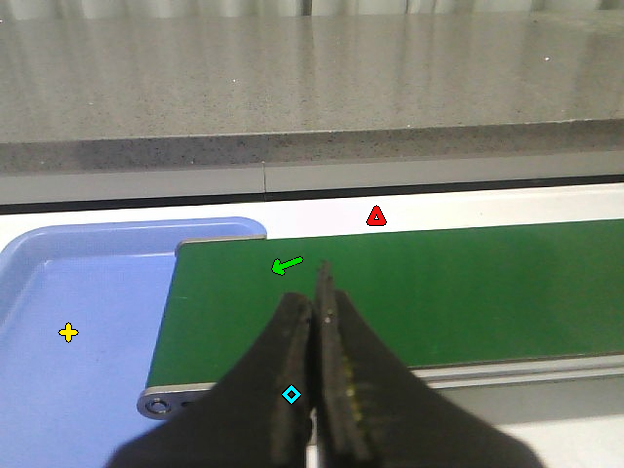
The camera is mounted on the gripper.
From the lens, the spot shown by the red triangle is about 23 inches away.
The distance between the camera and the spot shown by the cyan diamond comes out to 3 inches.
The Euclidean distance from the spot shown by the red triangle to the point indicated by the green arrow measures 9 inches.
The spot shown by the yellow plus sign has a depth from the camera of 17 inches.
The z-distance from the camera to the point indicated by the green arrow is 16 inches.
